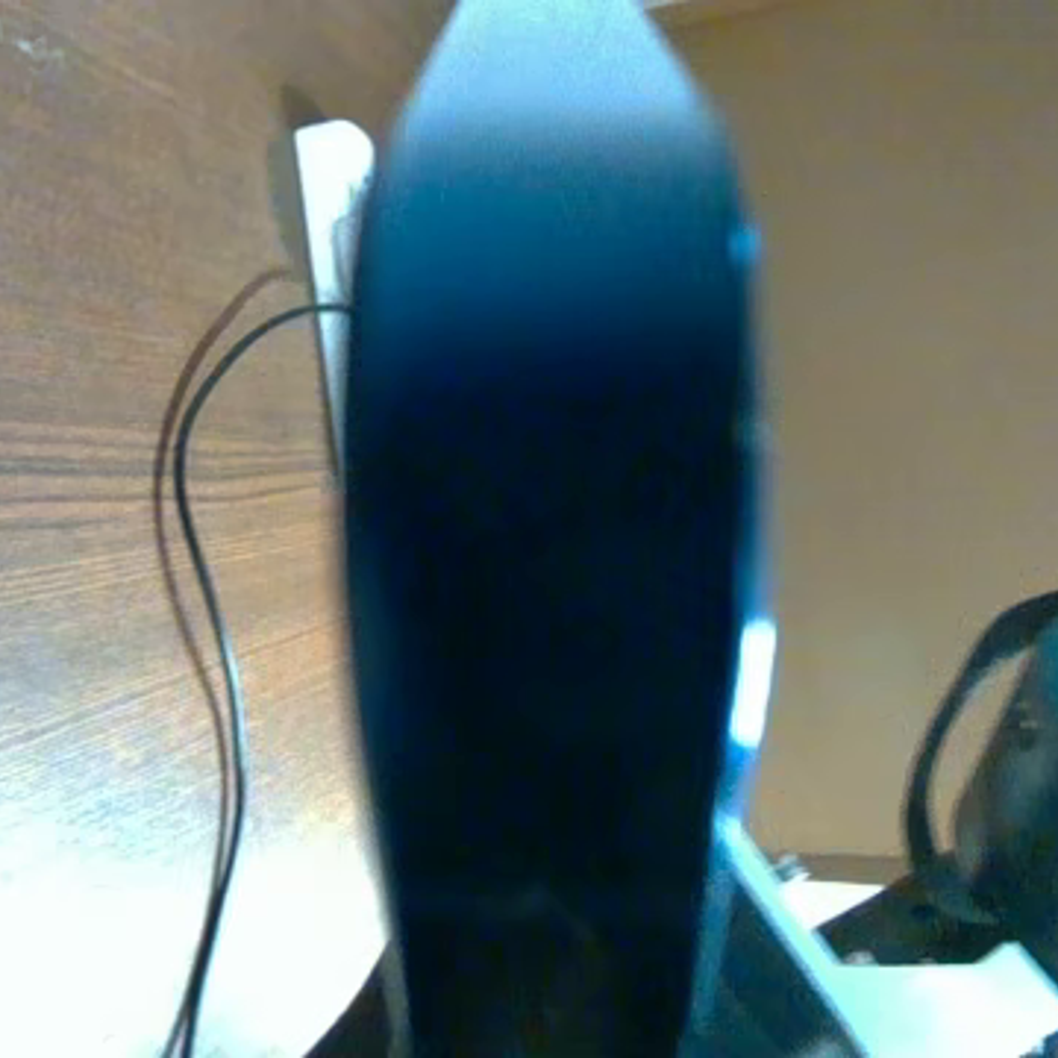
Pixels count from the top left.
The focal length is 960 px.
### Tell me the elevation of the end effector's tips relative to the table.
22.2 cm

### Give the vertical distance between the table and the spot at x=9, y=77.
0.0 cm

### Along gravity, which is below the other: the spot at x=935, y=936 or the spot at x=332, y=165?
the spot at x=332, y=165

